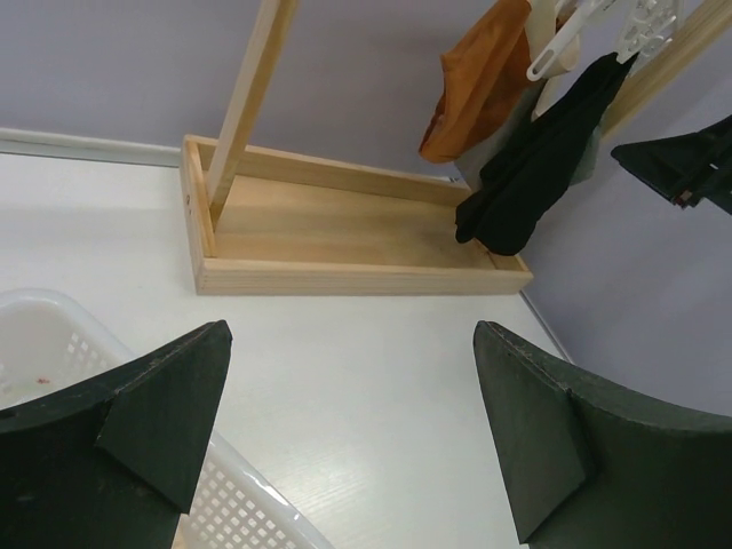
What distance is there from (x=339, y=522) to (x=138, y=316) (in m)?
0.292

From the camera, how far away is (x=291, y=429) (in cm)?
46.9

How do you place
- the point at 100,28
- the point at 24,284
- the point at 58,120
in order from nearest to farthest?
1. the point at 24,284
2. the point at 100,28
3. the point at 58,120

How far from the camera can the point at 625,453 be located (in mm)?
64

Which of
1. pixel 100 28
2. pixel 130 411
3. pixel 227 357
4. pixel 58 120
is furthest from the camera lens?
pixel 58 120

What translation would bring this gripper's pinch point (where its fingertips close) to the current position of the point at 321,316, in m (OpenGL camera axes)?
(-0.056, -0.030, -0.435)

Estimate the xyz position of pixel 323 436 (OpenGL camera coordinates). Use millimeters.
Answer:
(-50, -167, -481)

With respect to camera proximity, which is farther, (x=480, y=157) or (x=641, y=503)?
(x=480, y=157)

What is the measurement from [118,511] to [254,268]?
0.444 metres

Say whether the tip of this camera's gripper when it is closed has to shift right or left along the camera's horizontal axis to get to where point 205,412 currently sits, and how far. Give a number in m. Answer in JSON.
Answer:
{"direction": "left", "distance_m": 0.042}

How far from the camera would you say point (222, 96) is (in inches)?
24.22

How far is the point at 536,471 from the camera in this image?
99 millimetres

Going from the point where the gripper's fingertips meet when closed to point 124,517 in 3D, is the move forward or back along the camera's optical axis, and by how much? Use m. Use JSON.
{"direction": "back", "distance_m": 0.063}

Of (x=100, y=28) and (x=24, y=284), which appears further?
(x=100, y=28)

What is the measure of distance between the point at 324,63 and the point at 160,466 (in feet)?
2.114

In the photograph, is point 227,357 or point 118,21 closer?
point 227,357

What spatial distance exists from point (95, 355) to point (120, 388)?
0.976ft

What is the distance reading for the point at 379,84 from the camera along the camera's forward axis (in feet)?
2.327

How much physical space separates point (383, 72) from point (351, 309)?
0.375 metres

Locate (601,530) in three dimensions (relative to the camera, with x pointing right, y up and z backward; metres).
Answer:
(0.039, -0.042, -0.075)

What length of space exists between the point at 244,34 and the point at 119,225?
0.932 ft

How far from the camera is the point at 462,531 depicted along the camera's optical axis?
0.486 m

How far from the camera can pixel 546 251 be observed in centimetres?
87.6

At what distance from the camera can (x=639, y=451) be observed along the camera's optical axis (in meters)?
0.061

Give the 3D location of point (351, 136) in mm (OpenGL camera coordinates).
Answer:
(-31, 251, -776)

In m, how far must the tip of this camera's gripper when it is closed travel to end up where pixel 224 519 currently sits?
0.275

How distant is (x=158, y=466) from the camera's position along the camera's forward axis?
10.1 cm
